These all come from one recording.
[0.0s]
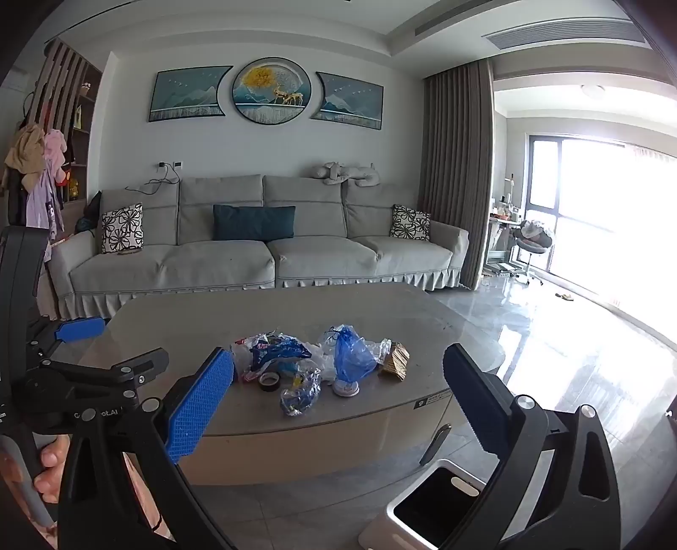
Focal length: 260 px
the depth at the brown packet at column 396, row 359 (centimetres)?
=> about 53.6 centimeters
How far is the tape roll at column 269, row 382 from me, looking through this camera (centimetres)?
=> about 48.1 centimeters
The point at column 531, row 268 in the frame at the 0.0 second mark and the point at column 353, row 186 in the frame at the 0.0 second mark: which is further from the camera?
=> the point at column 531, row 268 in the frame at the 0.0 second mark
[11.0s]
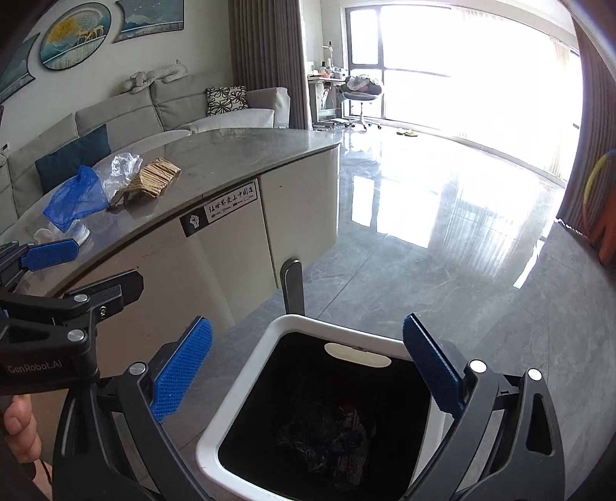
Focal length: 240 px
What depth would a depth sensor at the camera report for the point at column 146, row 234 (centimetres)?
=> about 21.0 centimeters
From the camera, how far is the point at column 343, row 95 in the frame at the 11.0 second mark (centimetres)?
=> about 261.1 centimeters
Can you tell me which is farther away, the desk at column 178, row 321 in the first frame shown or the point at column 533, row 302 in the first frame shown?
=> the point at column 533, row 302 in the first frame shown
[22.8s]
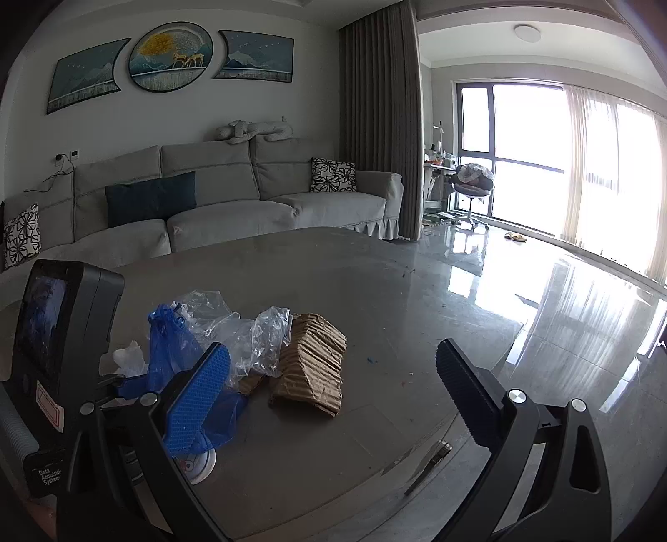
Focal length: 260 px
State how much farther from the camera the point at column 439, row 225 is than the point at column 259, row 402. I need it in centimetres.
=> about 264.8 centimeters
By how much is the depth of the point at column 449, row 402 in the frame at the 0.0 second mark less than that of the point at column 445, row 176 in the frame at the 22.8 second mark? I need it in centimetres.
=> 252.6 centimeters
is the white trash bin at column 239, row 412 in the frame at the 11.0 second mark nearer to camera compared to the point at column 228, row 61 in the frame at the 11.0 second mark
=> yes
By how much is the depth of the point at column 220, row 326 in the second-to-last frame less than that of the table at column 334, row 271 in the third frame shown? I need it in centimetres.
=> 12.9 centimeters
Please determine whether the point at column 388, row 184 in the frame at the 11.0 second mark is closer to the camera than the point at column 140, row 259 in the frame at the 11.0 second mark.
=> no
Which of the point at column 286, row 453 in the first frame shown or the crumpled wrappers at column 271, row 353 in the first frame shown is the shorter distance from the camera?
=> the point at column 286, row 453 in the first frame shown
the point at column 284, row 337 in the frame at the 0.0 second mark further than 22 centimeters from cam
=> yes
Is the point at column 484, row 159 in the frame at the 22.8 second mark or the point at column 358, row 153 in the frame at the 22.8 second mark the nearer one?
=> the point at column 358, row 153 in the frame at the 22.8 second mark
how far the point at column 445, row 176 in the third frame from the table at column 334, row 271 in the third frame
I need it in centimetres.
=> about 324.6 centimeters
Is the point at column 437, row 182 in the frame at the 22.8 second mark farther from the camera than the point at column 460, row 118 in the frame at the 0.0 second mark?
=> yes
